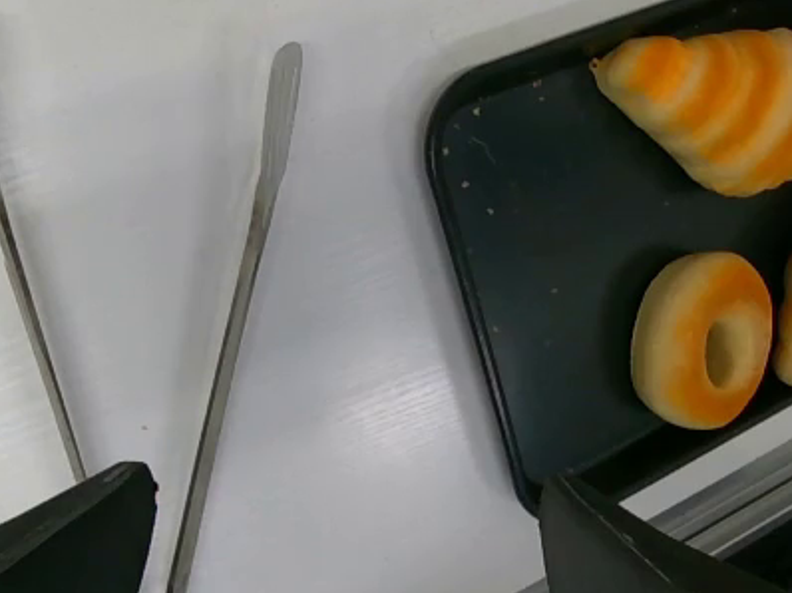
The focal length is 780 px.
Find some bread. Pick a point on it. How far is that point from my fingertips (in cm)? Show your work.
Where the fingertips would meet: pixel (342, 484), depth ≈ 14.9 cm
Bread: pixel (729, 102), depth ≈ 37.3 cm
Ahead = object depth - fingertip depth = 37.3 - 14.9 = 22.4 cm
Right of the fingertips ≈ 17.7 cm
Down from the fingertips ≈ -15.9 cm
Total distance = √(ahead² + right² + down²) = √(22.4² + 17.7² + (-15.9)²) = 32.7 cm
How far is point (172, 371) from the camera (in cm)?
34.3
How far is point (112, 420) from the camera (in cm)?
33.8
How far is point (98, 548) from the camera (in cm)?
12.3
